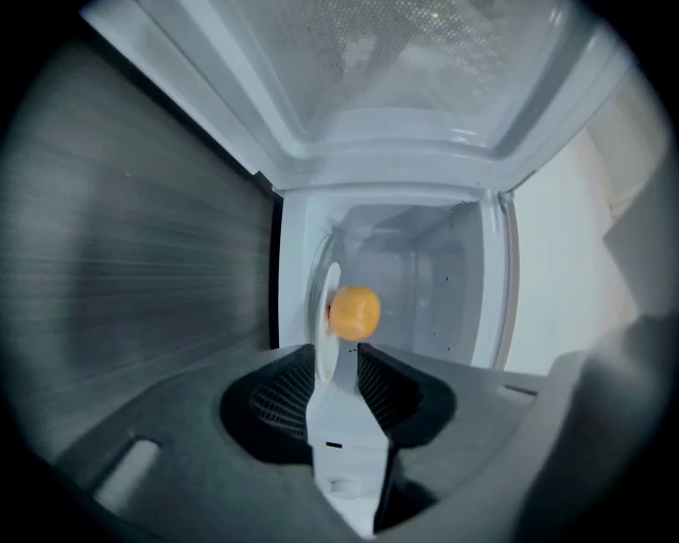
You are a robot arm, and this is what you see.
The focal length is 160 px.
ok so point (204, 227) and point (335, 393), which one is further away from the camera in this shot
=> point (335, 393)
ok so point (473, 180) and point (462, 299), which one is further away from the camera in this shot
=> point (462, 299)
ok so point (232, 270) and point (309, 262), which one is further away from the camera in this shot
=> point (309, 262)
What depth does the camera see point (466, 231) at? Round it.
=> 6 in
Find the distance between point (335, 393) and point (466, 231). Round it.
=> 12 in
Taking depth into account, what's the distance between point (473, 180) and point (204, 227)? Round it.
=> 9 in
